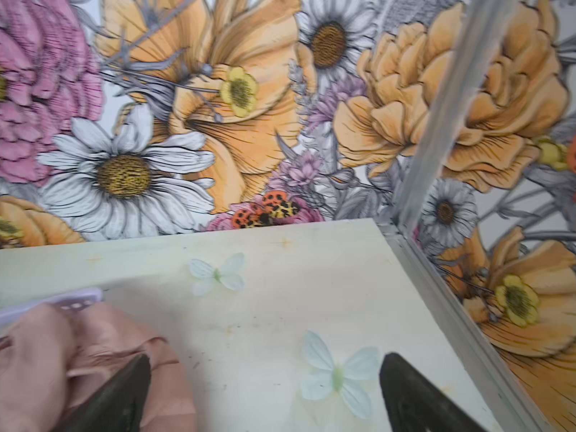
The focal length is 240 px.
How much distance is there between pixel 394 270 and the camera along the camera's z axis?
43.2 cm

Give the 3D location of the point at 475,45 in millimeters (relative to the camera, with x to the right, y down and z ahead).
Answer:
(257, -221, 372)

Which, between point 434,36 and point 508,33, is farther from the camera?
point 434,36

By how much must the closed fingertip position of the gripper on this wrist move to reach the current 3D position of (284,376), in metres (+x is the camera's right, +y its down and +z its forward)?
(0.004, 0.135, 0.207)

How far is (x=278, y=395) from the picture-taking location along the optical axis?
0.928ft

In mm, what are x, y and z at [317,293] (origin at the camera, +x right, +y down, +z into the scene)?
(45, 117, 390)

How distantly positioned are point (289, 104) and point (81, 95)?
0.313m

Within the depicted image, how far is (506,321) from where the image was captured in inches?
14.56

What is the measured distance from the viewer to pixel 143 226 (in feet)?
1.598

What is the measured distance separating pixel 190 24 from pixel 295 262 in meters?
0.365

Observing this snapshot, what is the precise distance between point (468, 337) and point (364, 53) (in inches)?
16.62

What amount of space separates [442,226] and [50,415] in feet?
1.909

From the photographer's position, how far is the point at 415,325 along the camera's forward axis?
1.184 ft

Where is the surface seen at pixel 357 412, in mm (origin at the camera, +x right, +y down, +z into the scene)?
(78, 211, 277)

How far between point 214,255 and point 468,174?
444mm

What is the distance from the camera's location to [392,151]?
1.617 ft

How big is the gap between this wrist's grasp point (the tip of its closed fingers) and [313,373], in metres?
0.253

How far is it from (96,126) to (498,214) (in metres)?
0.618

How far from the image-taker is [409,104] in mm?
443

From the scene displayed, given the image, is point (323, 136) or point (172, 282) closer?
point (172, 282)

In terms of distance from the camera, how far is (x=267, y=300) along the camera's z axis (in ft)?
1.229

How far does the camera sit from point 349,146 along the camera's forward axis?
0.468 metres

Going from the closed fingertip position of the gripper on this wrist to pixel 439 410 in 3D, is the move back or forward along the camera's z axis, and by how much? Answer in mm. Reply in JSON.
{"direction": "back", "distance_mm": 25}

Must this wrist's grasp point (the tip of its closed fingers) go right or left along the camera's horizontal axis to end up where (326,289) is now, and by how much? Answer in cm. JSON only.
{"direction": "right", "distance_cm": 7.0}
